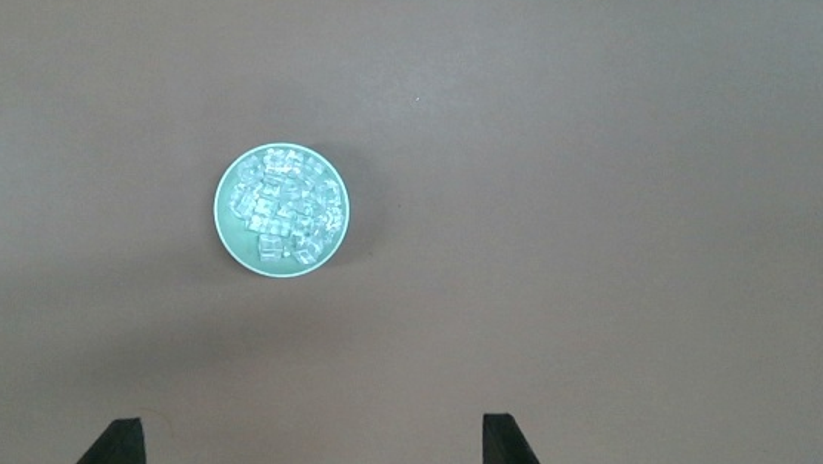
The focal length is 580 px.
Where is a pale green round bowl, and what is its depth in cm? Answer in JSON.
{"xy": [228, 229], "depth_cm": 58.4}
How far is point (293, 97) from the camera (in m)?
0.610
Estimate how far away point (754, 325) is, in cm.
65.4
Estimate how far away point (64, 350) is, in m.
0.634
